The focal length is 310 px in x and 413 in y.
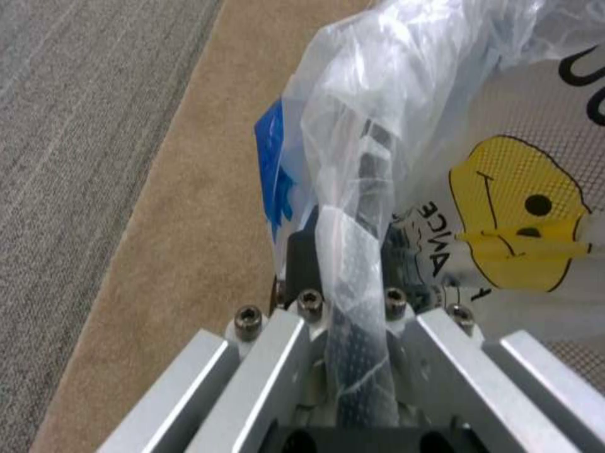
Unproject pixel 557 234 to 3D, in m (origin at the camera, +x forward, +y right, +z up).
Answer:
(0.197, 0.166, -0.003)

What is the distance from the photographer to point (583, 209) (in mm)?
181

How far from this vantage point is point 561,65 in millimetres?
154

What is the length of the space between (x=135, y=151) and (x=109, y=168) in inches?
1.72

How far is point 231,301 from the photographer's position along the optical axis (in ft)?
1.457

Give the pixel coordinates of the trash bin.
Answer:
(391,126)

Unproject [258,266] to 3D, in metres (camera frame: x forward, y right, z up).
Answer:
(0.472, -0.067, -0.043)

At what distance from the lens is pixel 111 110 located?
529mm

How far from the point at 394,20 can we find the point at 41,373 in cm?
47.3

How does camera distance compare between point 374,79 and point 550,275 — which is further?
point 550,275

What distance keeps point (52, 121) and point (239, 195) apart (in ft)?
1.057

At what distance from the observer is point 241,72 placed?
61.9cm

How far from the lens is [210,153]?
0.531 m

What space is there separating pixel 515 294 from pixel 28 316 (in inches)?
21.05

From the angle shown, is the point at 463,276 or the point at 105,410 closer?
the point at 463,276

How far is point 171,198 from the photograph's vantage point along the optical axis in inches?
19.02

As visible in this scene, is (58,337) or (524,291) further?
(58,337)

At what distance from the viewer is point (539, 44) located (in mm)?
152
